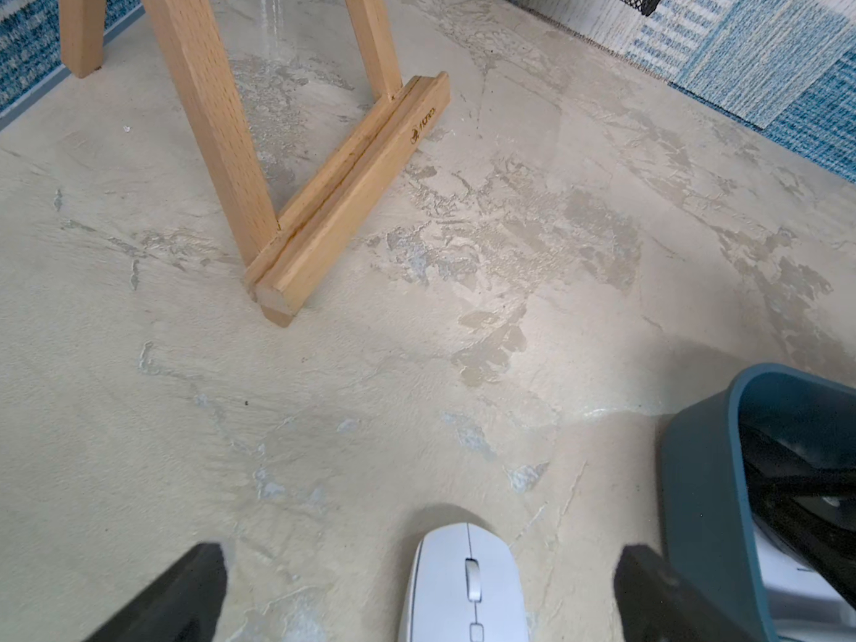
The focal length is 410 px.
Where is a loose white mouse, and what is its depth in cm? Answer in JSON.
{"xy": [461, 610], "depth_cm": 17.9}
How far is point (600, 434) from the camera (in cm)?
26.1
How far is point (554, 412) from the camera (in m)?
0.26
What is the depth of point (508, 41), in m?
0.42
